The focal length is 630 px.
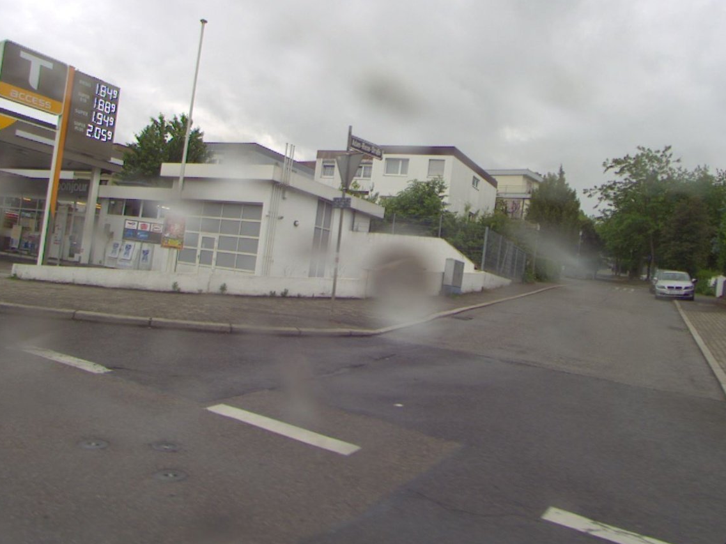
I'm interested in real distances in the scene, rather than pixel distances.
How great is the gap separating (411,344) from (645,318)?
1306 centimetres

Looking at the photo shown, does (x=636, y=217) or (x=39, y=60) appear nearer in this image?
(x=39, y=60)

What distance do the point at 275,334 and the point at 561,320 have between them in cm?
972

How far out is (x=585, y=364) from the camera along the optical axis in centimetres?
1040

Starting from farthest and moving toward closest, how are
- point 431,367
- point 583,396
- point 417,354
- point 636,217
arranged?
point 636,217
point 417,354
point 431,367
point 583,396

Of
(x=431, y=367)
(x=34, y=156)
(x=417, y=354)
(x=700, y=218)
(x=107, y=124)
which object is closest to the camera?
(x=431, y=367)

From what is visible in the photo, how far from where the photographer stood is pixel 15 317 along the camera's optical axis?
8900 mm

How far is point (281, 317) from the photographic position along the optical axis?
11.6 meters

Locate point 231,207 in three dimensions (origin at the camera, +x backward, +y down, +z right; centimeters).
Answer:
(-2398, -240, -508)

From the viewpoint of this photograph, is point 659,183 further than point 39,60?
Yes

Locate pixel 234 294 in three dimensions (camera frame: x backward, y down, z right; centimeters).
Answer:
(-1509, 51, -309)

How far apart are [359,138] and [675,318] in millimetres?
15107

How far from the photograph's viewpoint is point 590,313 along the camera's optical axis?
786 inches

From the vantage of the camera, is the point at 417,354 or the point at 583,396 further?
the point at 417,354

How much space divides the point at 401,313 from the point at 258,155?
4130cm

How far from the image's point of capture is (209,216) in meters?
24.5

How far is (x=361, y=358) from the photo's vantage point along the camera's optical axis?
896 centimetres

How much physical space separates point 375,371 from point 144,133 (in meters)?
38.0

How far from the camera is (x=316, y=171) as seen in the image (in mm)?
50751

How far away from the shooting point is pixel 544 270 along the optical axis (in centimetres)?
3786

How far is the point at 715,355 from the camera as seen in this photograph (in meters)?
13.2

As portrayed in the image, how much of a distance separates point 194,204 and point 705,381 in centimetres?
1949

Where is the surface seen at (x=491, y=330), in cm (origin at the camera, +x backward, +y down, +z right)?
(-1338, 118, 269)
